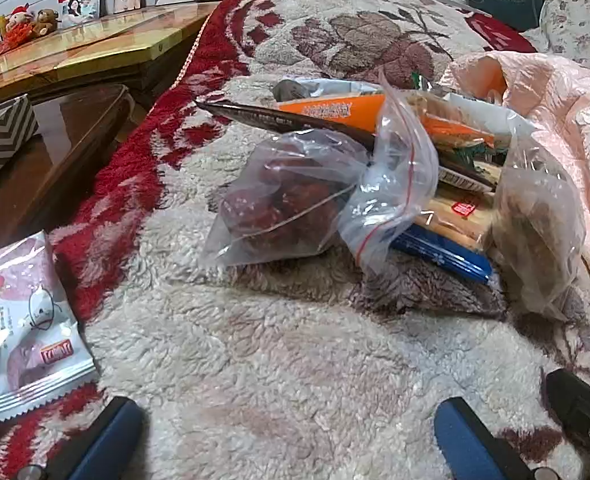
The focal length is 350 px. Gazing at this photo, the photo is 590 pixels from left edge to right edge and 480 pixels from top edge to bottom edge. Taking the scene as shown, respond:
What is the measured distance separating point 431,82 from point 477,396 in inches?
15.41

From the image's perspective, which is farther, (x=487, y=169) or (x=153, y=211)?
(x=487, y=169)

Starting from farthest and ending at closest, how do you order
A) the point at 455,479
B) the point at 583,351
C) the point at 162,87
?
the point at 162,87 > the point at 583,351 > the point at 455,479

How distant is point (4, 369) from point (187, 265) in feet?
0.277

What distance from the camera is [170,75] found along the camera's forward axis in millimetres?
505

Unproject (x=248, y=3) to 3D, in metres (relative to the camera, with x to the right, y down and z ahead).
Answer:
(-0.060, -0.326, 0.398)

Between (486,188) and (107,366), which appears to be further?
(486,188)

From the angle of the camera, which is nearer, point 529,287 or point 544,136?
point 529,287

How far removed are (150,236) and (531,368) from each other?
0.560 feet

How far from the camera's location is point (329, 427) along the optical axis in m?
0.095

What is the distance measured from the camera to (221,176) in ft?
0.631

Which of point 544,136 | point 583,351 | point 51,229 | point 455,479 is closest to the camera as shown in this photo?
point 455,479

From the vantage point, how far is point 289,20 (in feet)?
1.249

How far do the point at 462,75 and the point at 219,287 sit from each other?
362 millimetres

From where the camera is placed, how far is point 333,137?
4.86 inches

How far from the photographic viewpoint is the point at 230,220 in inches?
4.56

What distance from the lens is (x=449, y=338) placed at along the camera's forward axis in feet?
0.402

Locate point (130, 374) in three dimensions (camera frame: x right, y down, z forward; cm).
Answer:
(-5.7, 4.5, 10.5)

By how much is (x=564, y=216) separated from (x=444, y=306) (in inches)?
2.33

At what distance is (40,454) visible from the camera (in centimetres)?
7.9

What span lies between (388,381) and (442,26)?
0.478m

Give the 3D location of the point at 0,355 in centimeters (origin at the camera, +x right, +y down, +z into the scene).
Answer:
(-10.9, 3.7, 9.1)

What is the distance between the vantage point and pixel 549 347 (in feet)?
0.412
